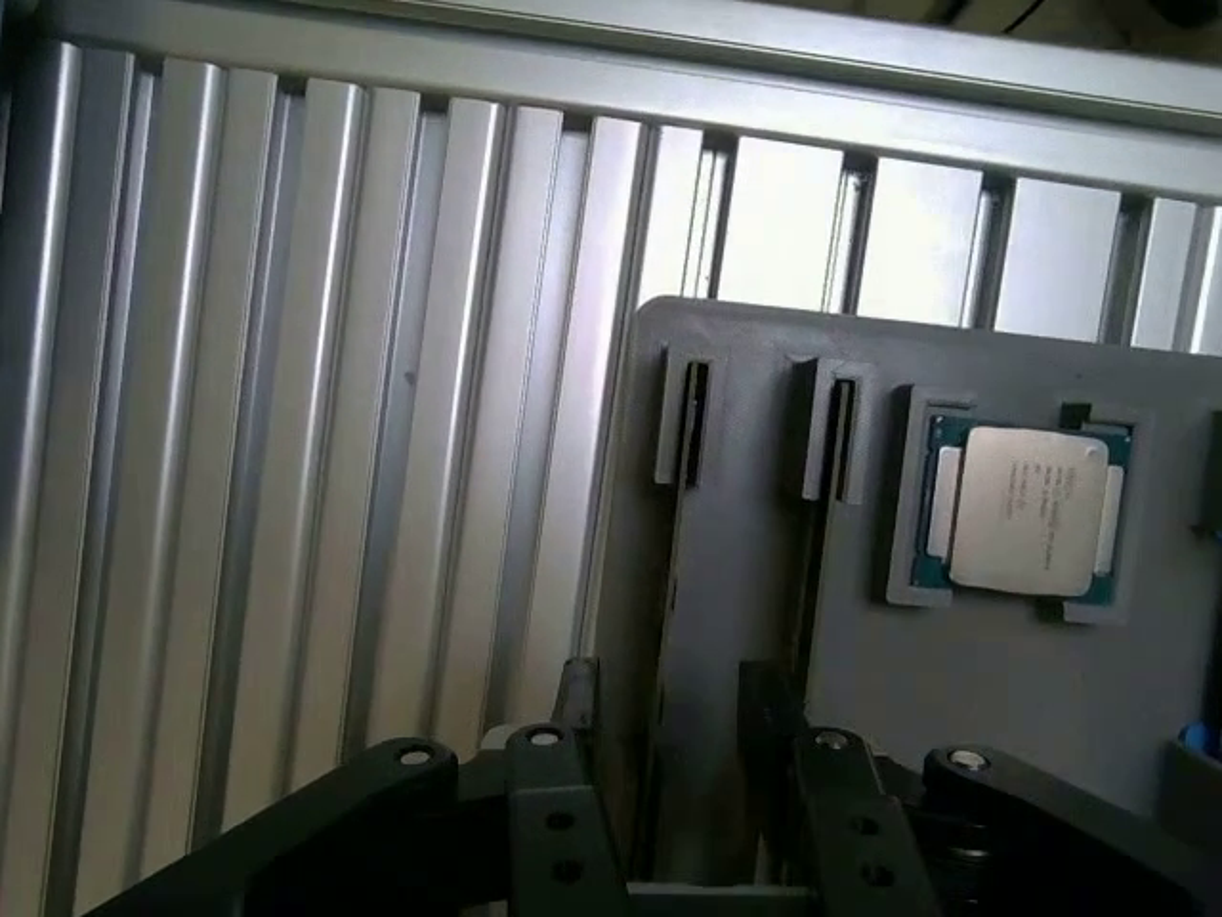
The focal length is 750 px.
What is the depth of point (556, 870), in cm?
7.5
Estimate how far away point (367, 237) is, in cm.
21.2
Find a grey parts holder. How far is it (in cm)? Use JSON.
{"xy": [760, 539], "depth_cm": 20.6}
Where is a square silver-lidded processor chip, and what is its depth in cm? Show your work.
Location: (1033, 486)
Edge pixels: (1019, 593), (1040, 430)
Size in the image = √((1040 - 1019)² + (593 - 430)²) = 164 px
Real size ≈ 4.2 cm
Distance from the camera = focal length · real size / size in the image = 750 · 4.2 / 164 = 19.2 cm
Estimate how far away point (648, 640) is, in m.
0.209
